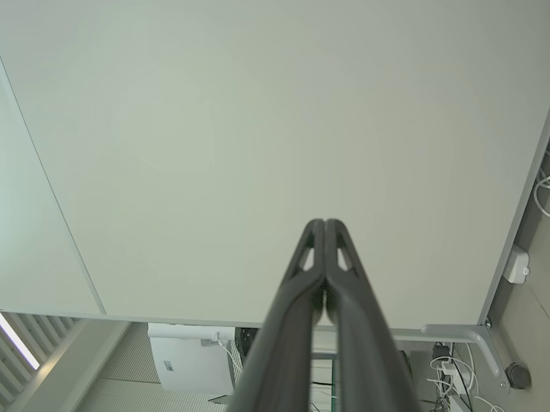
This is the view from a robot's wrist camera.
Hey, which is nearer the camera, point <29, 364> or point <190, 377>?
a. point <190, 377> b. point <29, 364>
=> a.
distance point <29, 364> and point <456, 53>
a. 7216 mm b. 1556 mm c. 3351 mm d. 15539 mm
=> c.
If you measured from the camera, how much farther would point <134, 205> be than point <350, 6>?
a. 300 mm b. 148 mm
=> a.
Could you estimate how far point <456, 53> is from the camera?
a. 577 mm b. 2659 mm c. 269 mm d. 1239 mm
=> a.
Guess how far point <415, 55> is from the lens.
a. 369 mm b. 594 mm c. 142 mm d. 229 mm
=> b.
What's the depth to point <362, 235>?
a. 1369 mm b. 3903 mm c. 811 mm d. 2311 mm
=> c.
